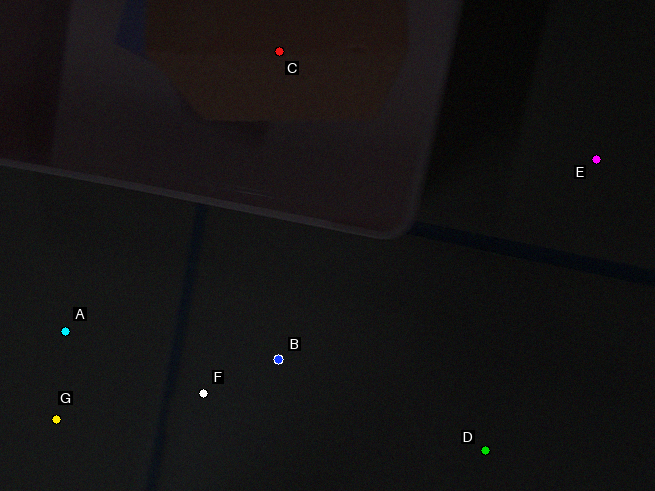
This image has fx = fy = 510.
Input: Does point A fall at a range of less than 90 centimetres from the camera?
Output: Yep.
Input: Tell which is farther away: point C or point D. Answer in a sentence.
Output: Of point C and point D, the more distant from the viewpoint is point D.
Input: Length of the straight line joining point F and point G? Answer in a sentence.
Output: The segment joining point F and point G has a length of 13.4 centimetres.
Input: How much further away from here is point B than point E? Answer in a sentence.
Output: The extra depth of point B over point E is 5.0 centimetres.
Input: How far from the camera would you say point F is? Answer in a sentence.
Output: Seen from the camera, point F lies at a depth of 38.1 centimetres.
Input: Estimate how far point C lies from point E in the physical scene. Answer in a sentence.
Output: In the real scene, point E and point C are separated by 28.1 centimetres, point to point.
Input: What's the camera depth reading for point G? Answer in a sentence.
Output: Point G lies at roughly 40.9 centimetres from the camera.
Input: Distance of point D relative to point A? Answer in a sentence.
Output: The estimated distance from point D to point A is 32.8 centimetres.
